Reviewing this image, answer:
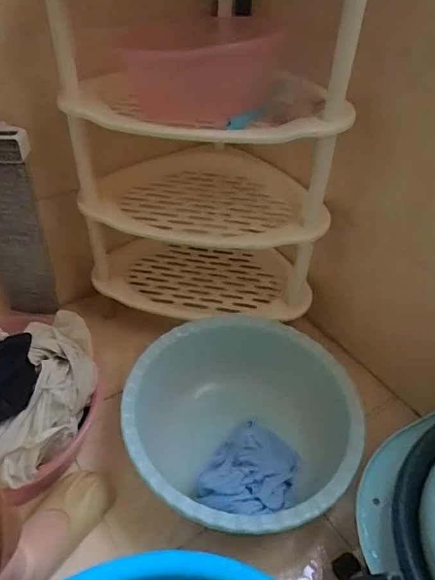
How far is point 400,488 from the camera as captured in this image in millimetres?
618

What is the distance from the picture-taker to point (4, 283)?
0.897 m

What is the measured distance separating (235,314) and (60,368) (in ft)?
1.221

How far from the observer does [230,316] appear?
924 mm

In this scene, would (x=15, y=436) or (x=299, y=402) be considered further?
(x=299, y=402)

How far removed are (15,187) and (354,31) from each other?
57.1cm

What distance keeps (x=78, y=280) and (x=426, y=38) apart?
0.799m

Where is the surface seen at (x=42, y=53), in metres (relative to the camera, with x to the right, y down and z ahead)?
(-0.268, -0.362, 0.674)

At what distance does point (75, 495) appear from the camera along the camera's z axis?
720 mm

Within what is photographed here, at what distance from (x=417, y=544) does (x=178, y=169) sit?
0.755 meters

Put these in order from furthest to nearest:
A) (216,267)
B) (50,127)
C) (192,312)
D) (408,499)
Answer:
(216,267) → (192,312) → (50,127) → (408,499)

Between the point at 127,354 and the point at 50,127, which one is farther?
the point at 127,354

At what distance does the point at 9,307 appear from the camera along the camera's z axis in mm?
934

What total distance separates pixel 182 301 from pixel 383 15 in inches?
24.26

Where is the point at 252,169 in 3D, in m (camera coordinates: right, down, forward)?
(0.074, -0.261, 0.984)

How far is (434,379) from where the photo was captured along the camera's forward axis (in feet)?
2.703

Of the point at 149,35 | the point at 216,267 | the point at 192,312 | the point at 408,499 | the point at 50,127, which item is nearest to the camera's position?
the point at 408,499

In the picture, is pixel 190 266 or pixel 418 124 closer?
pixel 418 124

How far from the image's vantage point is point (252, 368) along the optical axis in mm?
841

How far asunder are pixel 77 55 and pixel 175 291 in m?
0.505

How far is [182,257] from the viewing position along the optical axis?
106.2 cm

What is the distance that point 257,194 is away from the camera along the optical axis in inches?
36.88

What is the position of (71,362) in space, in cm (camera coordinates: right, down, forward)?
(-22.2, 11.0, 69.5)
